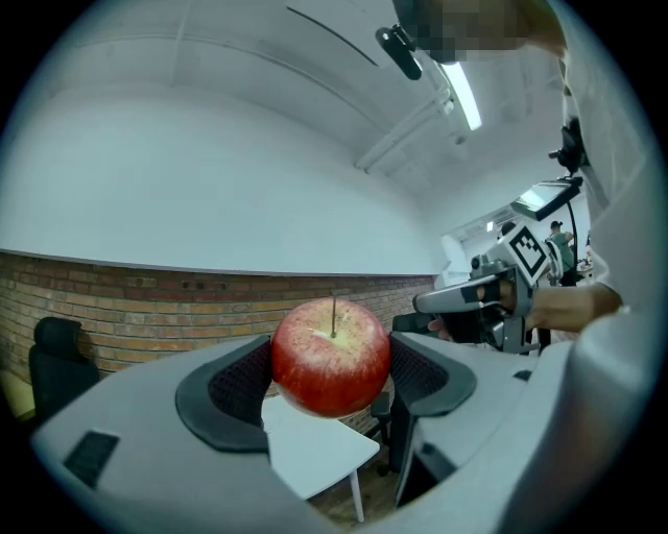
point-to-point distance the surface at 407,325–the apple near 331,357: 1274 mm
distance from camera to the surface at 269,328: 805 mm
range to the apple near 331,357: 68 mm
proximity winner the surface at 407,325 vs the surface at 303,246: The surface at 303,246
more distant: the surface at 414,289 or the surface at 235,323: The surface at 414,289
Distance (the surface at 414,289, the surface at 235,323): 2098 mm
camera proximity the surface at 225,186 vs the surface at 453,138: The surface at 225,186
